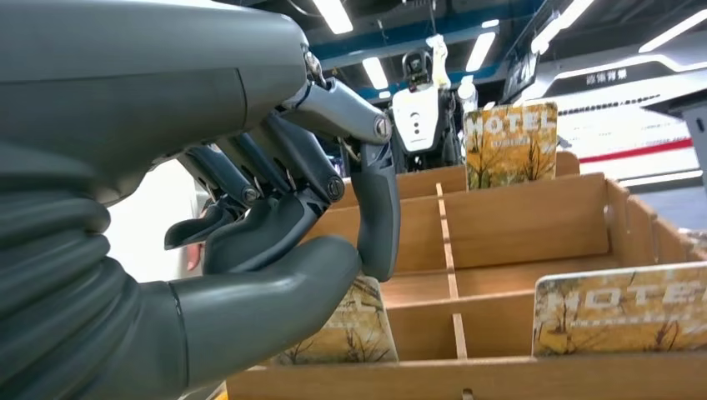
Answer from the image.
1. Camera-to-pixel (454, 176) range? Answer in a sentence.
It's about 0.266 metres away.
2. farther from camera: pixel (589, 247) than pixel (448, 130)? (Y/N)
N
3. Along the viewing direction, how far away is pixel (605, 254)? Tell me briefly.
About 0.220 metres.
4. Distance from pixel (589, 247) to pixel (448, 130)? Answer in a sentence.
They're about 1.805 metres apart.
